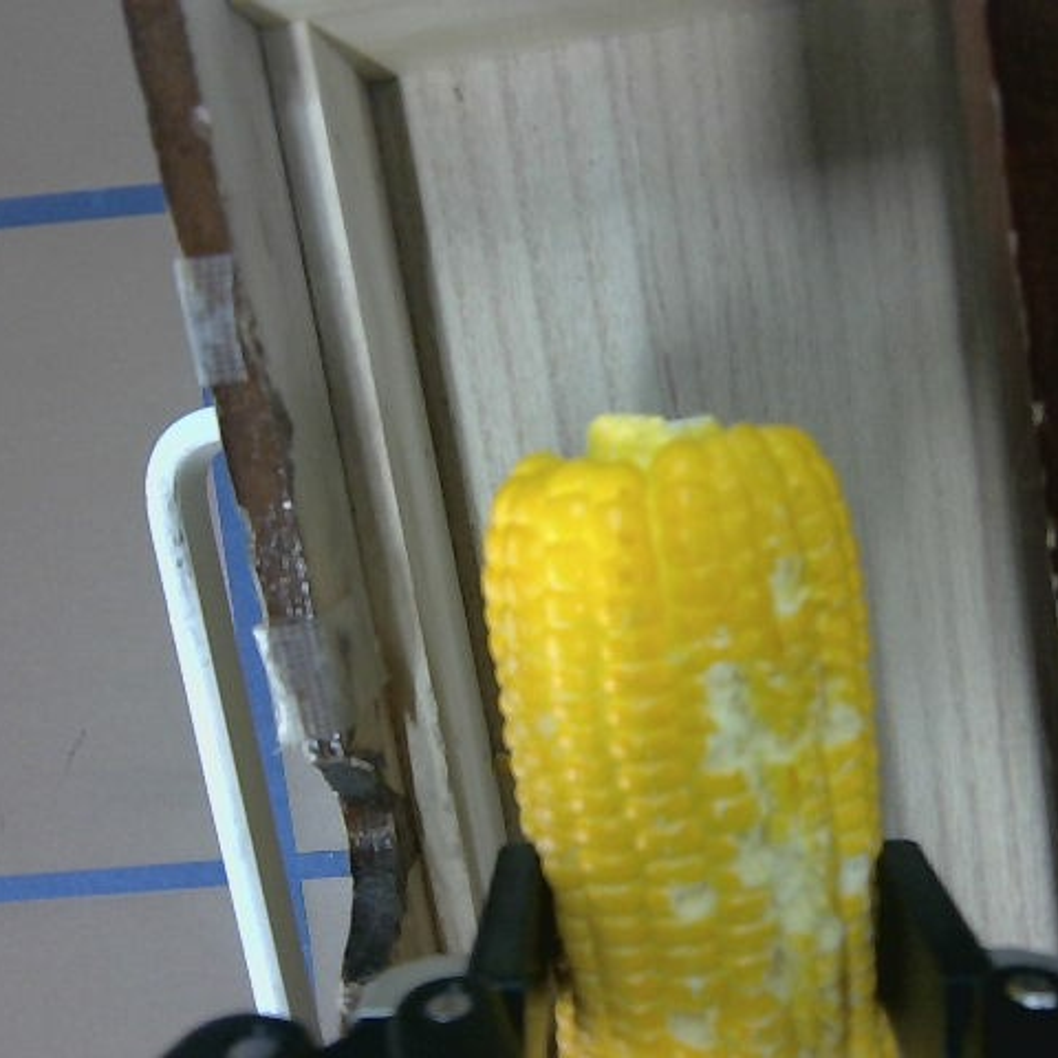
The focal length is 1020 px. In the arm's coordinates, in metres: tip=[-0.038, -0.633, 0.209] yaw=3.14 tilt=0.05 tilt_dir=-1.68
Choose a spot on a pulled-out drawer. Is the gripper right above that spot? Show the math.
Pulled-out drawer: pixel (642, 221)
Going straight down, the gripper lands at: (706, 899)
Gap right in the image ≈ -0.006 m
Gap up in the image ≈ 0.124 m
Image right, in the arm's axes = (cos(yaw), sin(yaw)) = (cos(3.14), sin(3.14)) = (-1.000, 0.002)
Image up, in the arm's axes = (-sin(yaw), cos(yaw)) = (-0.002, -1.000)
Move = gap right · image right + gap up · image up = -0.006 · (-1.000, 0.002) + 0.124 · (-0.002, -1.000) = (0.006, -0.124) m
Target = tip + move = (-0.038, -0.633) + (0.006, -0.124) = (-0.032, -0.757) m
Length of the move = √(0.006² + (-0.124)²) = 0.124 m
Lined up (within 0.02 m)? 0.124 ≥ 0.02, so no
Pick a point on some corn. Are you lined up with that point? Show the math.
Corn: pixel (688, 704)
Going straight down, the gripper lands at: (706, 899)
Gap right in the image ≈ -0.004 m
Gap up in the image ≈ 0.038 m
Image right, in the arm's axes = (cos(yaw), sin(yaw)) = (cos(3.14), sin(3.14)) = (-1.000, 0.002)
Image up, in the arm's axes = (-sin(yaw), cos(yaw)) = (-0.002, -1.000)
Move = gap right · image right + gap up · image up = -0.004 · (-1.000, 0.002) + 0.038 · (-0.002, -1.000) = (0.004, -0.038) m
Target = tip + move = (-0.038, -0.633) + (0.004, -0.038) = (-0.034, -0.671) m
Length of the move = √(0.004² + (-0.038)²) = 0.038 m
Lined up (within 0.02 m)? 0.038 ≥ 0.02, so no
